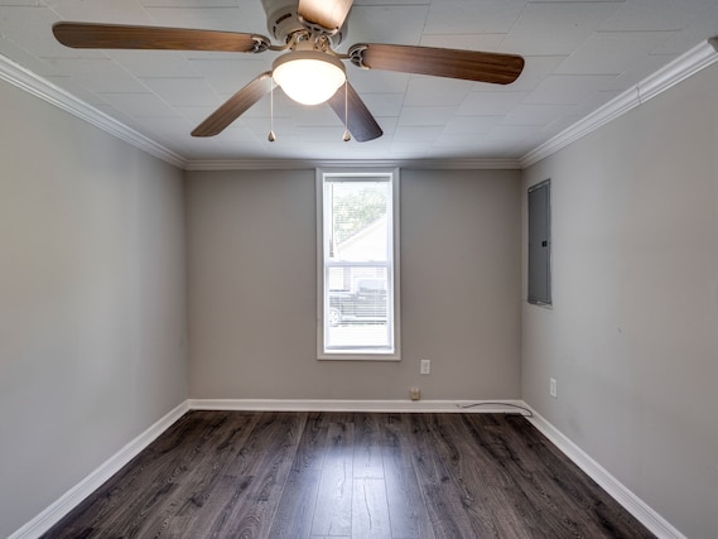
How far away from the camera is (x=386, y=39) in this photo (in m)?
1.58

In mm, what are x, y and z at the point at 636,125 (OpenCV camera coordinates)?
(1492, -774, 2080)

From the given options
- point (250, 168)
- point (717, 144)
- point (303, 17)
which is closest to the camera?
point (303, 17)

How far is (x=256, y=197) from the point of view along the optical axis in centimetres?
351

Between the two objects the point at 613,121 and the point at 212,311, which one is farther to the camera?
the point at 212,311

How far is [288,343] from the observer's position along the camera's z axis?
11.6 ft

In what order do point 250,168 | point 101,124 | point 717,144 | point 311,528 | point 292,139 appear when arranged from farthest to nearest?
point 250,168, point 292,139, point 101,124, point 311,528, point 717,144

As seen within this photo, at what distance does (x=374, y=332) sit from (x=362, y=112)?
7.86 feet

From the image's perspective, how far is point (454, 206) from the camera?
3.53 metres

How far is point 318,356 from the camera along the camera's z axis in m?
3.52

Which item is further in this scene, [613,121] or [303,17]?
[613,121]

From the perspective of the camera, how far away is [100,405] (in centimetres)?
235

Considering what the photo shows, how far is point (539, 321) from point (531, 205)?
100 centimetres

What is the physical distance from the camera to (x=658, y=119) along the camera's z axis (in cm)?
193

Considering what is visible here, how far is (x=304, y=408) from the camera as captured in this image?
3504mm

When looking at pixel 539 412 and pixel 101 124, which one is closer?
pixel 101 124

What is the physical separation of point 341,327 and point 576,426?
78.5 inches

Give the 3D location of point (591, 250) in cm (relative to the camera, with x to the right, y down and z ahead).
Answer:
(149, -12, 249)

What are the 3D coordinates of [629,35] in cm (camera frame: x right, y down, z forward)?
(110, -95, 157)

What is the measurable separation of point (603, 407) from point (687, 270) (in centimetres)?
102

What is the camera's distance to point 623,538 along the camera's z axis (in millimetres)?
1918

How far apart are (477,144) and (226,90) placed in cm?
191

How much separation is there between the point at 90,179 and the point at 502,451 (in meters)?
3.29
